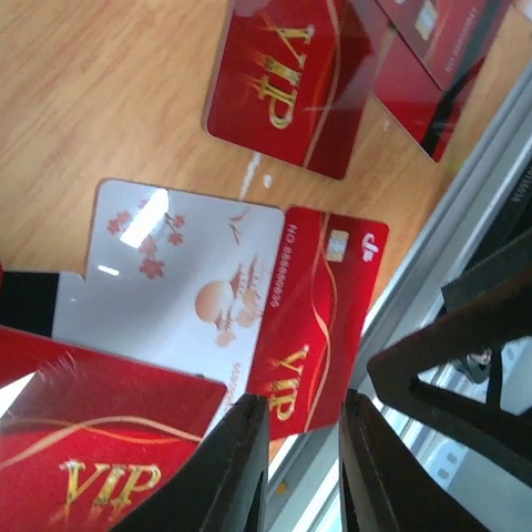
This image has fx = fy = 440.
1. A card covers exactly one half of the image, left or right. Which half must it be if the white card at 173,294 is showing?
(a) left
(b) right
b
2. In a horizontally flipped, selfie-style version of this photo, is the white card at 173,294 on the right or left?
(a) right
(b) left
a
